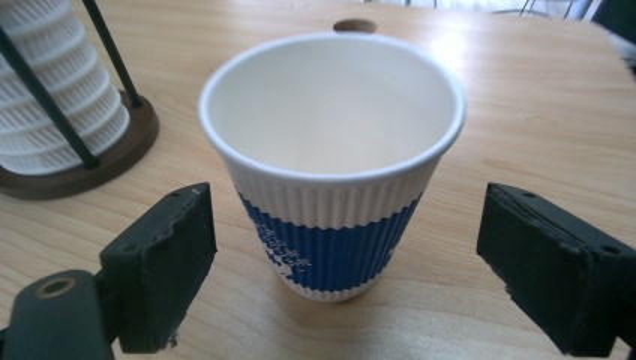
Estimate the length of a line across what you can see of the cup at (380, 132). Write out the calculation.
True span ~ 7.2 cm
Endpoints: (243, 202), (461, 91)
Span in the image = sqrt((461 - 243)**2 + (202 - 91)**2) = 245 px
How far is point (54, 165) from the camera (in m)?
0.189
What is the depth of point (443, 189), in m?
0.192
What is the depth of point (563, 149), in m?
0.212
